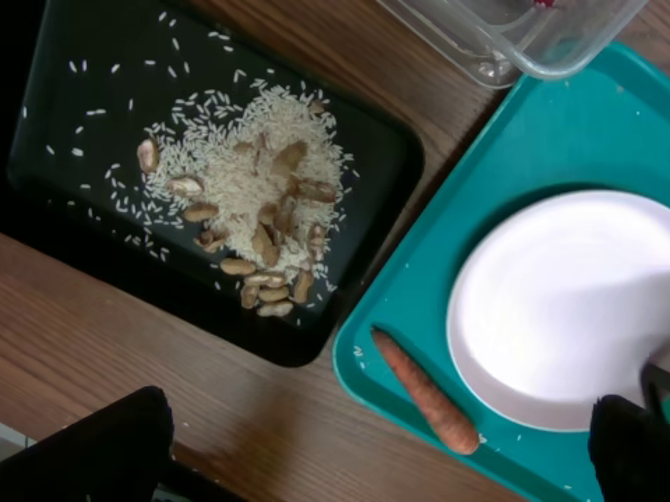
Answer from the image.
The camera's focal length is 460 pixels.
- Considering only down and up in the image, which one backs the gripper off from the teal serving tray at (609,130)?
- Down
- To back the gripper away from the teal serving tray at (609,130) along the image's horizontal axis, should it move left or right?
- Left
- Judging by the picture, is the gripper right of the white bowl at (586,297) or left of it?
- Left
